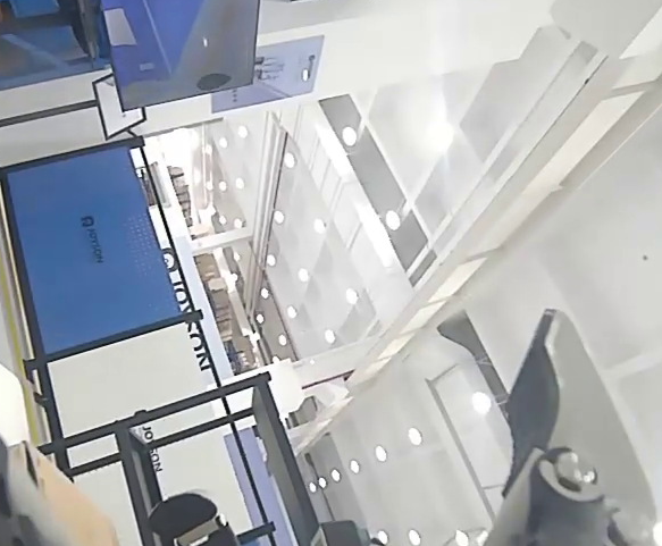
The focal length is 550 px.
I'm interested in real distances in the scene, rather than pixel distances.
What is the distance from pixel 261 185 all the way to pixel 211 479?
3.28 metres

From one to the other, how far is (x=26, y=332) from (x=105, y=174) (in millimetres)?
1302

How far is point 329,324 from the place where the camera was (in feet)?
19.94

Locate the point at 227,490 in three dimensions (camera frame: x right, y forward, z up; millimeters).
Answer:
(-635, 3260, -1349)

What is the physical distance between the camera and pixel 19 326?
3392mm

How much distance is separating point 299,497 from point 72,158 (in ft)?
11.85

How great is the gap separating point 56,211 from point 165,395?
1.59 metres

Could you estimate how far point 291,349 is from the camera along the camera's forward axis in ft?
19.40

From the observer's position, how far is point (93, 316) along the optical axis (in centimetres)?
351.5

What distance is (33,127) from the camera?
11.805 ft

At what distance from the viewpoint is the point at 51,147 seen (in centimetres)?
383.6

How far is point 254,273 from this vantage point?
575.4 cm

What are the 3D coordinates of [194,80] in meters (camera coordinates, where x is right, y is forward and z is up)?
(-0.814, 3.222, 1.156)

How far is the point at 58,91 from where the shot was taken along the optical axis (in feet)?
11.33

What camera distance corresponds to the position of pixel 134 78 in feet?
9.77

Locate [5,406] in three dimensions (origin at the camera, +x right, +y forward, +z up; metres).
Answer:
(-0.533, 0.828, -0.219)
